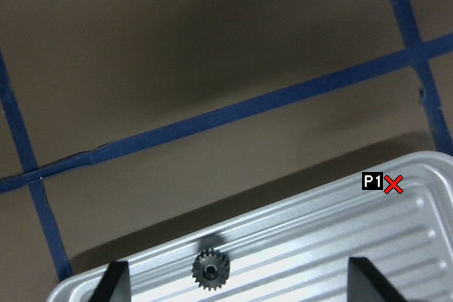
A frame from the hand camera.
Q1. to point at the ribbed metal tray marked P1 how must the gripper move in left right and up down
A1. right by 0.091 metres, then up by 0.029 metres

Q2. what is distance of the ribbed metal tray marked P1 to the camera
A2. approximately 0.201 metres

